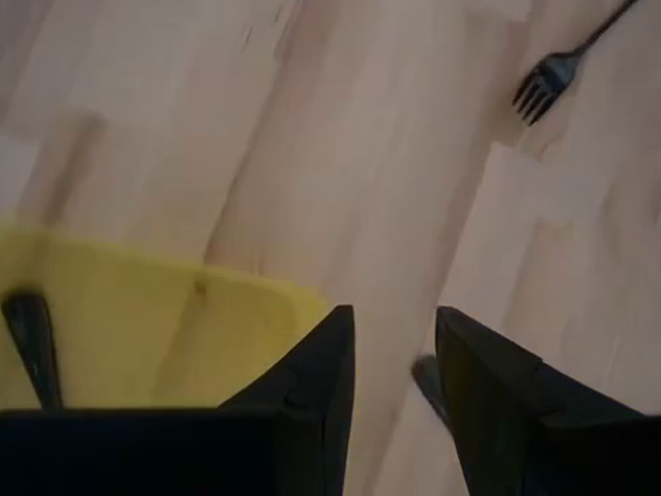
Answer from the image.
Q: For the fingers to point straight at the dark fork, how much horizontal and vertical travel is needed, in inches? Number only. Positive means left and up.
A: [6.9, -2.4]
Q: What lateral offset do the fingertips have to make up to be aligned with the yellow tray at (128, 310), in inches? Number only. Positive means left.
A: 5.3
Q: Is the gripper going to be short of the yellow tray even after moving 3.2 inches in the direction it points? Answer yes or no.
A: Yes.
